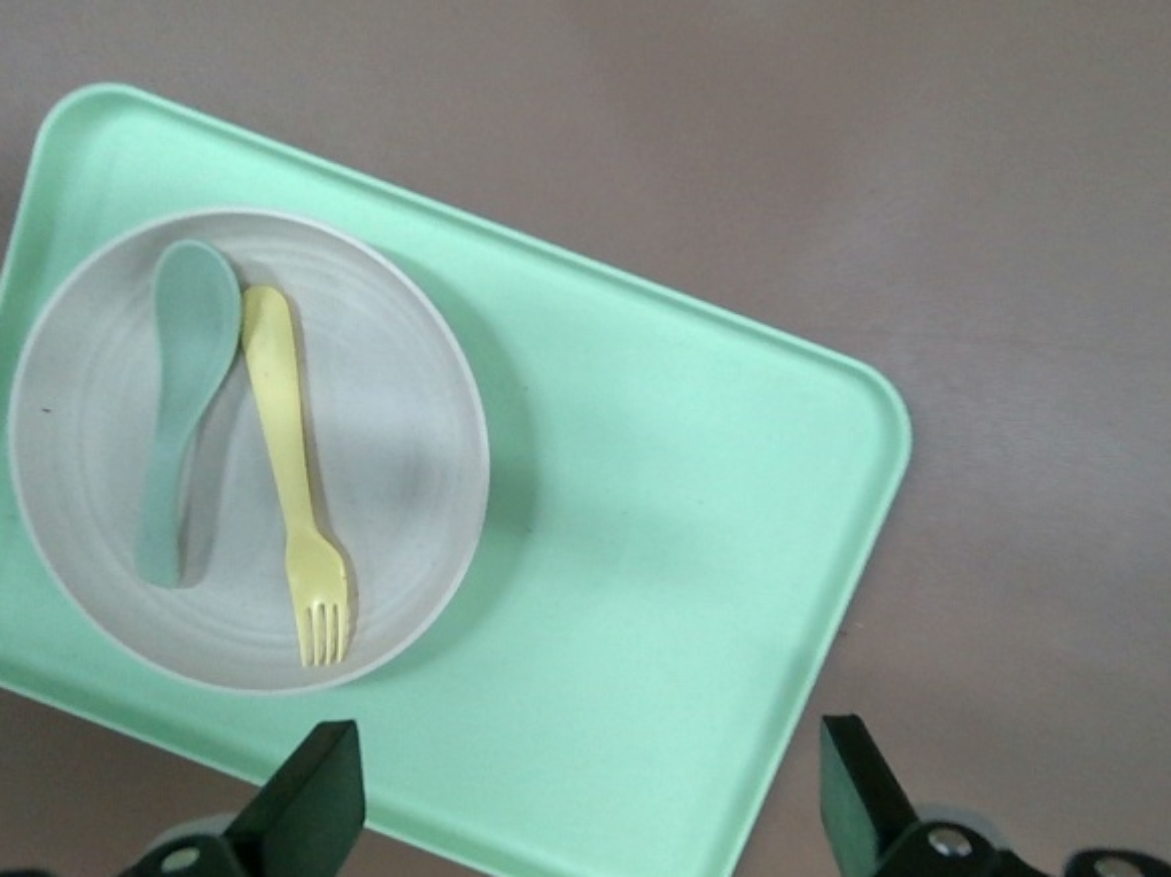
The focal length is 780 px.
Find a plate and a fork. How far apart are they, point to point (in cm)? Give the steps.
Plate: at (400, 460), depth ≈ 33.1 cm
Fork: at (313, 561), depth ≈ 33.3 cm
Gap in the image plane ≈ 5.7 cm
Depth gap = 33.3 - 33.1 = 0.2 cm
Total distance = √(gap in the image plane² + depth gap²) = √(5.7² + 0.2²) = 5.7 cm
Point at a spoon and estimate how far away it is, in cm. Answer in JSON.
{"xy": [198, 293], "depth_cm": 31.0}
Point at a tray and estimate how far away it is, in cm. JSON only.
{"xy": [579, 738], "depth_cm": 34.3}
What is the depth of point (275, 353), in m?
0.321
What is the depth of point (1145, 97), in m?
0.304
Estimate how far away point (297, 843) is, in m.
0.121
